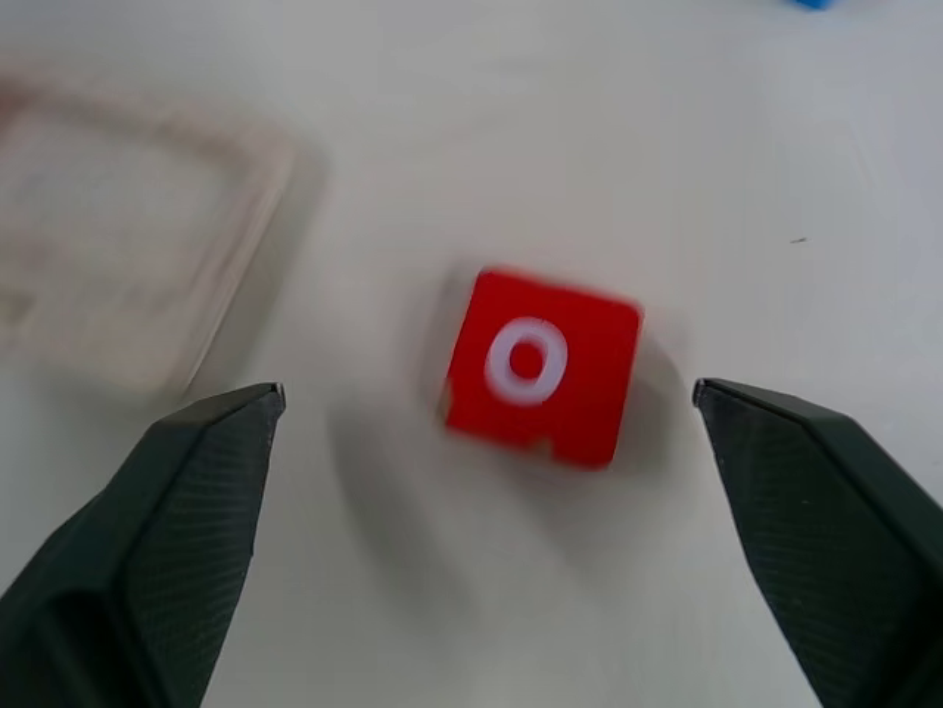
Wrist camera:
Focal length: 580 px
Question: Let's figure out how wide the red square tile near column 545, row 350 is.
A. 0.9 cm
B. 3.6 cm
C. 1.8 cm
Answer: B

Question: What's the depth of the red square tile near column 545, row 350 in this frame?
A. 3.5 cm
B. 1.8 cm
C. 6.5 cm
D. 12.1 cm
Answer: D

